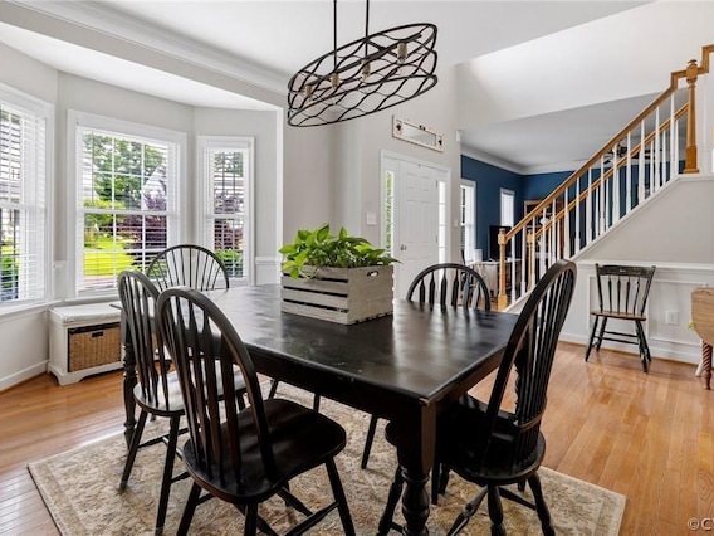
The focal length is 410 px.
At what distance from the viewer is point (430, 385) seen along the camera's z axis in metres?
1.02

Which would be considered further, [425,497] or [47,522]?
[47,522]

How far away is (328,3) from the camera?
269 cm

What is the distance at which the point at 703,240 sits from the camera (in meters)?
3.59

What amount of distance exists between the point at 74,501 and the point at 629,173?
5.22 meters

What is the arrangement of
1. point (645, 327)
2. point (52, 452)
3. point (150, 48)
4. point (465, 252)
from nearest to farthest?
1. point (52, 452)
2. point (150, 48)
3. point (645, 327)
4. point (465, 252)

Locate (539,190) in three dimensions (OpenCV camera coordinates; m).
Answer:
(4.21, -1.78, 9.30)

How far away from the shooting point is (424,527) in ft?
3.42

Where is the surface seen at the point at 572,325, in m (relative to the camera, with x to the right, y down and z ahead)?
(2.29, 0.61, 4.28)

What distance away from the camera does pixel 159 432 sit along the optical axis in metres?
2.36

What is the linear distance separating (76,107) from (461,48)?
3.27 meters

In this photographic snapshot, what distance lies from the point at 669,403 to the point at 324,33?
12.0 ft

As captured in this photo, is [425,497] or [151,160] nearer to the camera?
[425,497]

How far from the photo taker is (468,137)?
6.86 m

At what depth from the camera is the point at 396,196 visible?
4892 mm

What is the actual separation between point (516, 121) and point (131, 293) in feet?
18.7

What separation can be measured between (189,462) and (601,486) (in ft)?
5.85

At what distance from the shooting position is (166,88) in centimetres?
366

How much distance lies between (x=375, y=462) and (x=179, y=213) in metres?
3.24

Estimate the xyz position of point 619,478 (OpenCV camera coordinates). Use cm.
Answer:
(124, 100, 190)

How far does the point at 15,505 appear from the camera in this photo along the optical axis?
1.76m

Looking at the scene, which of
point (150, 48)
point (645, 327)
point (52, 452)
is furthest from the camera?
point (645, 327)
